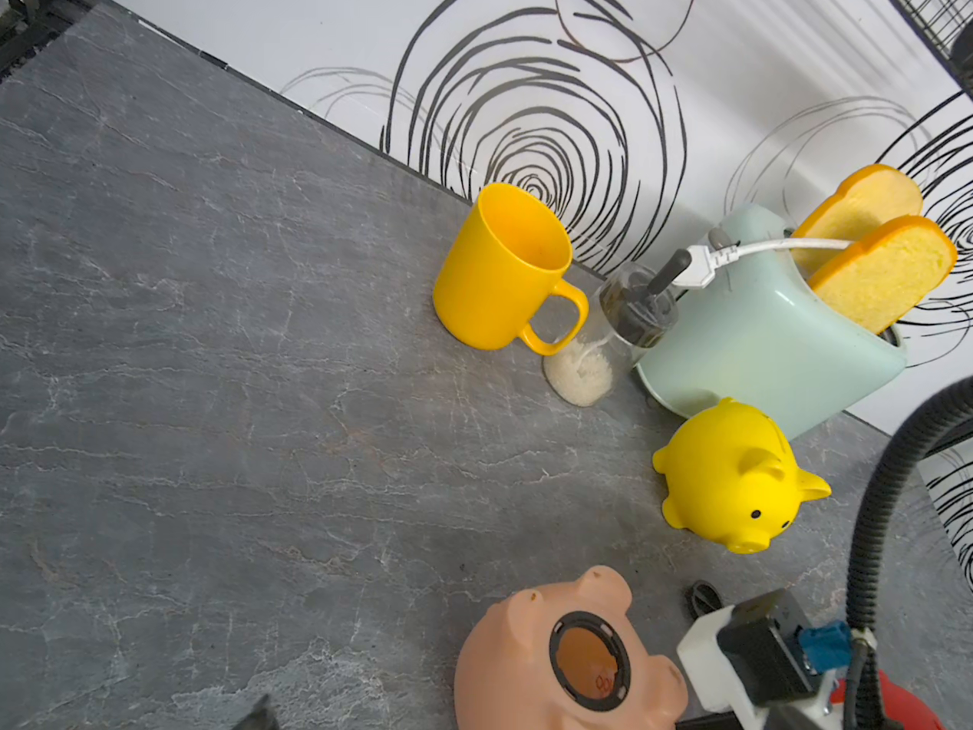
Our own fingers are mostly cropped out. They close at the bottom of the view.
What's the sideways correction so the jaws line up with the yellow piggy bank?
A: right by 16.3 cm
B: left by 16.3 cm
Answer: A
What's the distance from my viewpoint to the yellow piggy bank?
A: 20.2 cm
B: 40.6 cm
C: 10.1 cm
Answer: B
